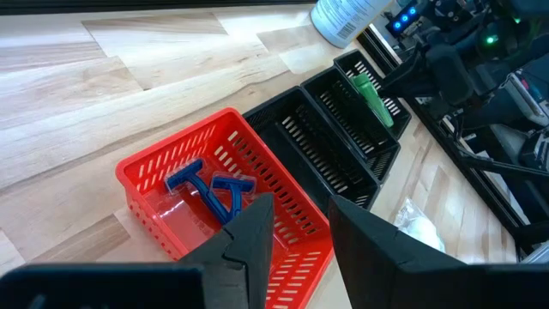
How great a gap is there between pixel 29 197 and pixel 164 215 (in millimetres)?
85

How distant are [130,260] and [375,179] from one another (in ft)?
0.851

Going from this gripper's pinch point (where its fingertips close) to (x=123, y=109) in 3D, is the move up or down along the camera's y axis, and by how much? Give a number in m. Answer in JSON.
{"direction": "up", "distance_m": 0.062}

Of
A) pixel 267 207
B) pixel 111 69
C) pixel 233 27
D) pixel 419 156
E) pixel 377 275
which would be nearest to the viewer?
pixel 377 275

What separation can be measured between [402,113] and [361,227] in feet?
1.549

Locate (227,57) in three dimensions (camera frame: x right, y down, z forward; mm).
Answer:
(-64, -130, 361)

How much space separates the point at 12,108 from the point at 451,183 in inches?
27.79

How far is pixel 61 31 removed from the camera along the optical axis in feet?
0.807

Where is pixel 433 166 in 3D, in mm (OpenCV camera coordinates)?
(335, 18, 589)

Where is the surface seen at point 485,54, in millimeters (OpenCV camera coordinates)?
(215, -106, 283)

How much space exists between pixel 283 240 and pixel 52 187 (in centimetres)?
18.9

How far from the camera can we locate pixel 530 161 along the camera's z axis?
2.458ft

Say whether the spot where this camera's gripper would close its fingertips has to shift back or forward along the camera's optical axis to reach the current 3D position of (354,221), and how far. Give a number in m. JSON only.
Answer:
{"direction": "back", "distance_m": 0.029}

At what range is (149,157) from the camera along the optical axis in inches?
7.11

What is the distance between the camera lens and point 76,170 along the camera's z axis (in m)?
0.203

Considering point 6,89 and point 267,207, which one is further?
point 6,89

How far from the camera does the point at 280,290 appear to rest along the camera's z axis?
0.714ft

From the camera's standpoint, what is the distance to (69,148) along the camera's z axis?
8.14 inches

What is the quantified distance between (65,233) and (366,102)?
0.380 m

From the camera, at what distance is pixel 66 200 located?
19.0 centimetres

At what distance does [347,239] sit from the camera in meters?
0.084

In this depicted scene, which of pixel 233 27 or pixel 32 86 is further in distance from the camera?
pixel 233 27

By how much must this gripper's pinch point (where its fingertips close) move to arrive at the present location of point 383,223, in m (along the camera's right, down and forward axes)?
(0.020, 0.000, -0.032)

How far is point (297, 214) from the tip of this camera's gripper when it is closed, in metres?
0.149

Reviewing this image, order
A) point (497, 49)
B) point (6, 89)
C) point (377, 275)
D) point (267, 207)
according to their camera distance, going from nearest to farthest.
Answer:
point (377, 275) → point (267, 207) → point (6, 89) → point (497, 49)

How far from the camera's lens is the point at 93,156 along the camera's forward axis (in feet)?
0.701
